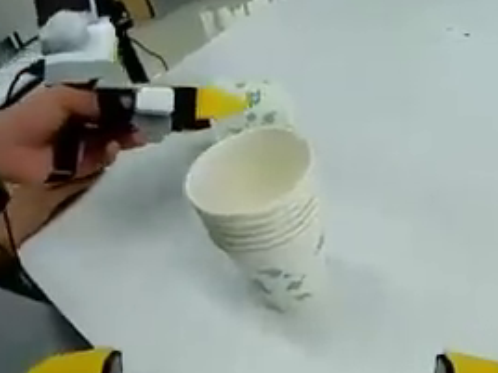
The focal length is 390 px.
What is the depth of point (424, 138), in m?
0.371
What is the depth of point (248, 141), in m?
0.251
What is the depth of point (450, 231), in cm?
27.9
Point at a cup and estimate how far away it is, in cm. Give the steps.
Pixel: (249, 188)
Opposite edges: (228, 136), (315, 294)
Span in the image = √((315 − 228)² + (294 − 136)²) = 180 px
Real span ≈ 12.2 cm
Distance from the camera = focal length × real span ÷ span in the image = 390 × 12.2 ÷ 180 = 26.4 cm
